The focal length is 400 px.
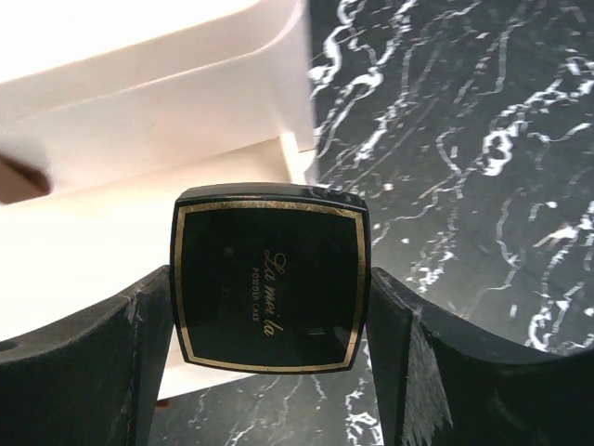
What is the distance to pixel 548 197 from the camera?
34.0cm

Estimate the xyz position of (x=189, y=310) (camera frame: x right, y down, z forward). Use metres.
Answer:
(-0.036, 0.029, 0.134)

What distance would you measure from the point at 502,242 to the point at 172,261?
0.966 ft

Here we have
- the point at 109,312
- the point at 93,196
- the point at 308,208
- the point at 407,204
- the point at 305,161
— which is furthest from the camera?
the point at 407,204

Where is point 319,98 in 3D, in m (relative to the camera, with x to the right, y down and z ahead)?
(0.021, -0.113, 0.369)

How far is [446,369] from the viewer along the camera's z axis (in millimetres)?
68

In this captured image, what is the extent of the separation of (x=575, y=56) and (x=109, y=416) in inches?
17.26

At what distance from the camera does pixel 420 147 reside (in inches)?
13.95

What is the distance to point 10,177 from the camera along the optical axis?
160 millimetres

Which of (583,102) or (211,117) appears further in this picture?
(583,102)

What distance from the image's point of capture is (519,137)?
13.76 inches

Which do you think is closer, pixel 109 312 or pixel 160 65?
pixel 109 312

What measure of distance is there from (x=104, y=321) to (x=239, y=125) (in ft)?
0.373

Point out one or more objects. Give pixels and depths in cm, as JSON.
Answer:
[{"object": "small dark square compact", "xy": [271, 275], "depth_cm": 13.1}]

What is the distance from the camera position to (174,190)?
27.6 centimetres

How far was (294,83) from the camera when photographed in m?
0.165

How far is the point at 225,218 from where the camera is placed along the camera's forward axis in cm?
12.9

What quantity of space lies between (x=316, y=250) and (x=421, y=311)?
42mm
